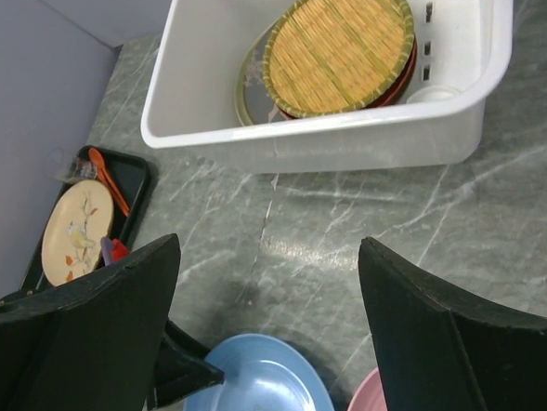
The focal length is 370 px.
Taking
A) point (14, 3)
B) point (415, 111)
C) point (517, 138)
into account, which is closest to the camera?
point (415, 111)

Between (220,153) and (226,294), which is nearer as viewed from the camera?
(220,153)

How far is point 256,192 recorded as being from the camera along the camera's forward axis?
50.8 centimetres

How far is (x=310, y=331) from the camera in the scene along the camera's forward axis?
41.4 centimetres

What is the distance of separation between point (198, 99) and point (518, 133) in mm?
359

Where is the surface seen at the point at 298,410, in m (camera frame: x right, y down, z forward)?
(0.027, 0.219, 0.391)

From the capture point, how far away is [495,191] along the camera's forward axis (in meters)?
0.35

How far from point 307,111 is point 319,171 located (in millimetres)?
72

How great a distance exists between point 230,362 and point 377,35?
0.41m

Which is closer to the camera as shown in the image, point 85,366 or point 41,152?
point 85,366

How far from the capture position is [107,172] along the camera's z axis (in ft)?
2.27

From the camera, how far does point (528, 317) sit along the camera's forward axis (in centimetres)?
7.0

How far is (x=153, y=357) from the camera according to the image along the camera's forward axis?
4.88 inches

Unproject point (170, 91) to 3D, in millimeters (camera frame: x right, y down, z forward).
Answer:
(-119, -132, 421)

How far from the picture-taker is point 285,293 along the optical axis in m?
0.44

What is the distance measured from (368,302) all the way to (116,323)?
8.3 centimetres

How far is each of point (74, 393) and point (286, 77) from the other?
41.5 cm

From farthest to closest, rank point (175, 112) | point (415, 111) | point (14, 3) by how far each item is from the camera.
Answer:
point (14, 3), point (175, 112), point (415, 111)

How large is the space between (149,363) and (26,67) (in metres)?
0.80

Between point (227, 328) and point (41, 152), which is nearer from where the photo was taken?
point (227, 328)

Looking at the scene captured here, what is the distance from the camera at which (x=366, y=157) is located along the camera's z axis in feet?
1.17

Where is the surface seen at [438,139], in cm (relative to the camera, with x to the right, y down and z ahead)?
(13.6, -5.4, 29.6)

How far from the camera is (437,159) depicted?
351 mm
